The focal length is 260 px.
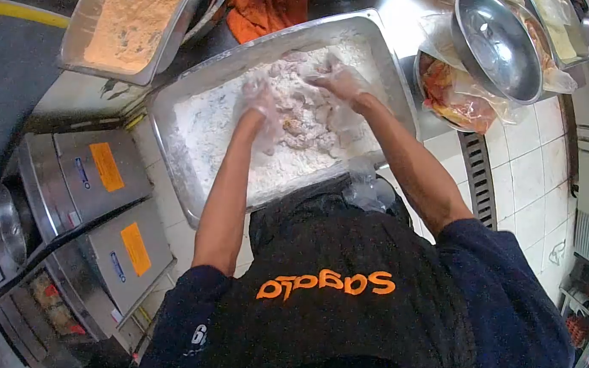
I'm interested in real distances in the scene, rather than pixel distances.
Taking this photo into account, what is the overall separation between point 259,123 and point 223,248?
23.1 cm

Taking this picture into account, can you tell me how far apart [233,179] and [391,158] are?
0.266 m

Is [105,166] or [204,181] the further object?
[105,166]

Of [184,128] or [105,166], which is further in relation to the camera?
[105,166]

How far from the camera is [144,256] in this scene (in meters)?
1.079

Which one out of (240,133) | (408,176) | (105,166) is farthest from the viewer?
(105,166)

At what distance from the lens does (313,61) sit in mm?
542

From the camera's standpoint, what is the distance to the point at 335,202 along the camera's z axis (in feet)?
1.251

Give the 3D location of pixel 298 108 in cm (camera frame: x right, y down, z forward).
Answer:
(0.8, -15.9, 53.4)

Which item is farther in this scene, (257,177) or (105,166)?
(105,166)

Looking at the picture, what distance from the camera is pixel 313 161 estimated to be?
586 millimetres

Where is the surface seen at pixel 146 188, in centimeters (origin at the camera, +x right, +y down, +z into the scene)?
(-81.6, 1.3, 127.5)

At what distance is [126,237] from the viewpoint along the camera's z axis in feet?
3.200

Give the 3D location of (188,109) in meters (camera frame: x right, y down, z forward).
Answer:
(-0.257, -0.184, 0.585)

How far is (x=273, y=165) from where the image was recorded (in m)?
0.598

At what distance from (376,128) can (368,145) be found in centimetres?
16.9

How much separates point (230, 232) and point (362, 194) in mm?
213

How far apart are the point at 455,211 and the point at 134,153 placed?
1551 mm

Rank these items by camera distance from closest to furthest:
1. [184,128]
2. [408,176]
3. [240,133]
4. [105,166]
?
[408,176]
[240,133]
[184,128]
[105,166]

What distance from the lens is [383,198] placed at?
13.89 inches

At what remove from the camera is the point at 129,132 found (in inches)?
54.90

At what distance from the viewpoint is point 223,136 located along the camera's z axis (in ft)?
1.943

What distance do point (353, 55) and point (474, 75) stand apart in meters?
0.282
